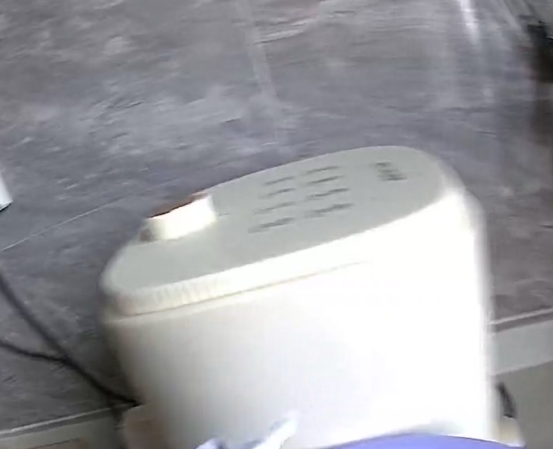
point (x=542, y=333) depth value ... 438 millimetres
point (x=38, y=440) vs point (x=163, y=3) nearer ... point (x=163, y=3)
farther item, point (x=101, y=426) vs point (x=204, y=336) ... point (x=101, y=426)
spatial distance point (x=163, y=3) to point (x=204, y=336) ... 298 millimetres
